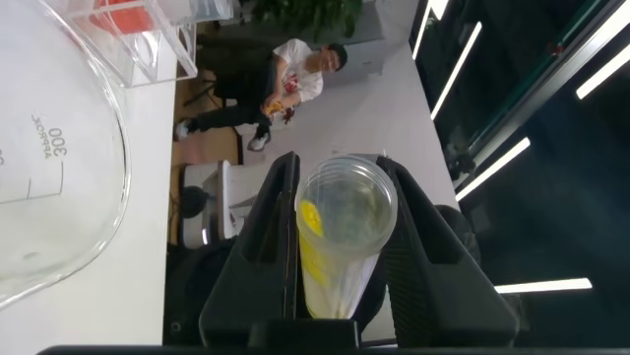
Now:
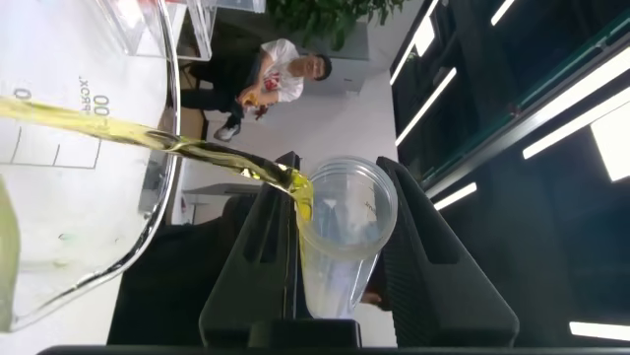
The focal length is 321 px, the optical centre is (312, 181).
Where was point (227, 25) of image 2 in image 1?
[239, 39]
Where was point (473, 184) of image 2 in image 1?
[526, 140]
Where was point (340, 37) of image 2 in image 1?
[349, 23]
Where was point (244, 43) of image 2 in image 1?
[257, 53]
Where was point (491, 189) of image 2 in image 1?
[547, 141]
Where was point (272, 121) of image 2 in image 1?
[300, 122]
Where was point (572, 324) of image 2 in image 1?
out of view
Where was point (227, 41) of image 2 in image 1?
[240, 55]
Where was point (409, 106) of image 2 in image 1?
[437, 74]
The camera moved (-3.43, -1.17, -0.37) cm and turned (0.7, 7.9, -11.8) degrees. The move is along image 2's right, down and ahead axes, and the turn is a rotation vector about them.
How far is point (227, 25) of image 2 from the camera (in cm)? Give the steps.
In image 1: (239, 39)
Lens distortion: small
Corrected for the turn = (239, 39) rotated by (-0.7, -7.9, 11.8) degrees = (223, 22)
Shift in x = 223 - 227 = -4 px, too small to triangulate
Depth ≈ 225.0 cm
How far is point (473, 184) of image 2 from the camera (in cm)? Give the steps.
In image 1: (526, 140)
Lens distortion: small
Corrected for the turn = (526, 140) rotated by (-0.7, -7.9, 11.8) degrees = (470, 184)
Shift in x = 470 - 473 = -3 px, too small to triangulate
Depth ≈ 443.7 cm
